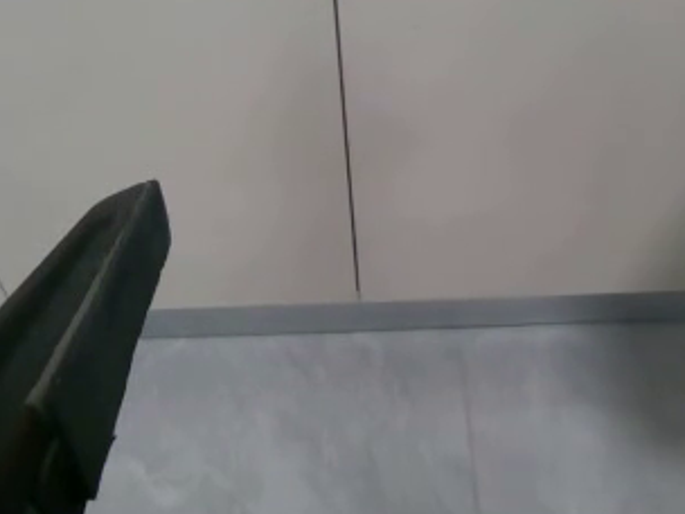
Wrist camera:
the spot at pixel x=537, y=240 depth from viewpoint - 810 mm
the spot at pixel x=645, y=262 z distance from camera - 830 mm
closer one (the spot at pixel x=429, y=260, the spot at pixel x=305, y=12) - The spot at pixel x=305, y=12
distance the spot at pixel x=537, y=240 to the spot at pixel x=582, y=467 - 267 mm
